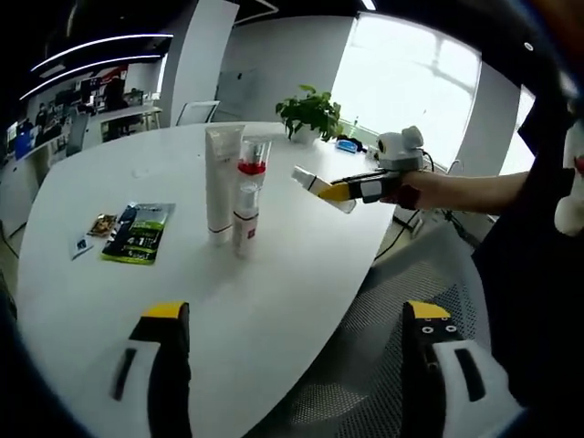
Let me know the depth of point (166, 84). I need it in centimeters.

around 181.9 centimeters

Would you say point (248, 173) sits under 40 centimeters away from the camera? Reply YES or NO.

YES

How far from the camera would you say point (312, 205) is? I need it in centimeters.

around 48.2 centimeters

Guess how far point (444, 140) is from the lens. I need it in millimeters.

around 1637 millimeters

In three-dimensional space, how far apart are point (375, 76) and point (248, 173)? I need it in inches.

around 100.0 inches

